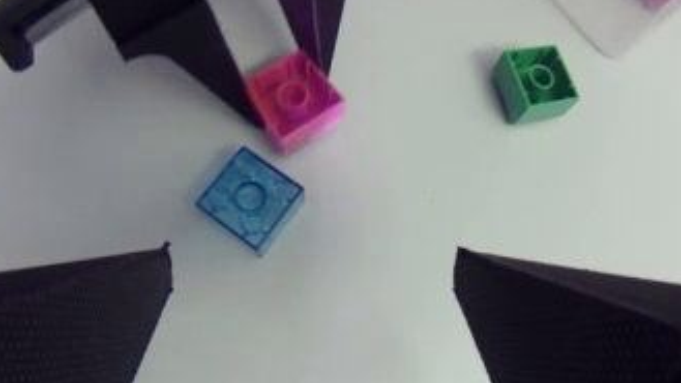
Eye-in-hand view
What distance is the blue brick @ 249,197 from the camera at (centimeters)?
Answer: Maybe 18.3 centimeters.
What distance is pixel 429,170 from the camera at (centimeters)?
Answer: Maybe 21.0 centimeters.
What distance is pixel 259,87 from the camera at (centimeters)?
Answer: Maybe 19.3 centimeters.
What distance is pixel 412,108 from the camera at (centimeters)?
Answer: Maybe 21.8 centimeters.
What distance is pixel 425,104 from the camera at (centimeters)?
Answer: Maybe 21.9 centimeters.
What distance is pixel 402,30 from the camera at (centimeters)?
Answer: Maybe 23.1 centimeters.
